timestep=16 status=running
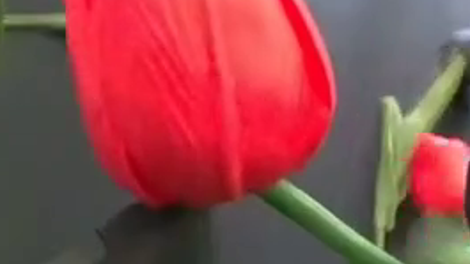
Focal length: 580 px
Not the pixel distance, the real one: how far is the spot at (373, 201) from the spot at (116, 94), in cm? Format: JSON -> {"answer_cm": 25.0}
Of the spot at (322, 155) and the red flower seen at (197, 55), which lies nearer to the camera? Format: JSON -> {"answer": "red flower seen at (197, 55)"}
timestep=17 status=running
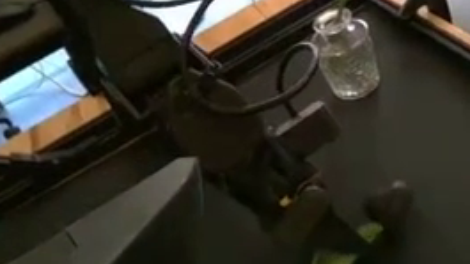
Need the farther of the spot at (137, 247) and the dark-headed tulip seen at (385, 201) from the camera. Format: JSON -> {"answer": "dark-headed tulip seen at (385, 201)"}
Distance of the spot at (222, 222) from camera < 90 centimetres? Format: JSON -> {"answer": true}
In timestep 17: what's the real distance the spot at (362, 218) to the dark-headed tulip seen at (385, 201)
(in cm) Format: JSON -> {"answer_cm": 4.7}
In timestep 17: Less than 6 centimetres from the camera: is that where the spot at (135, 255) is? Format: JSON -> {"answer": false}
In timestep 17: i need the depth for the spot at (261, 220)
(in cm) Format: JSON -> {"answer_cm": 48.9}
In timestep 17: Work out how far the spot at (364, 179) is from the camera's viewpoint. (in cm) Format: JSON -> {"answer_cm": 59.2}
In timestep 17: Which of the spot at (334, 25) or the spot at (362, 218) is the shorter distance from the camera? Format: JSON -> {"answer": "spot at (362, 218)"}
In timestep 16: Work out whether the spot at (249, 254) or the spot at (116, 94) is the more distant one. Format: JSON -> {"answer": "spot at (249, 254)"}
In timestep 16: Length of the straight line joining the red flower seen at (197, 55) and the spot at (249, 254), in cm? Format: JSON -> {"answer_cm": 23.2}
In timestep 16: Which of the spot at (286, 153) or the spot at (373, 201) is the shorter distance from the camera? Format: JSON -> {"answer": "spot at (286, 153)"}
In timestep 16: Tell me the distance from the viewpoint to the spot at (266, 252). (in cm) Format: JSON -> {"answer_cm": 29.8}
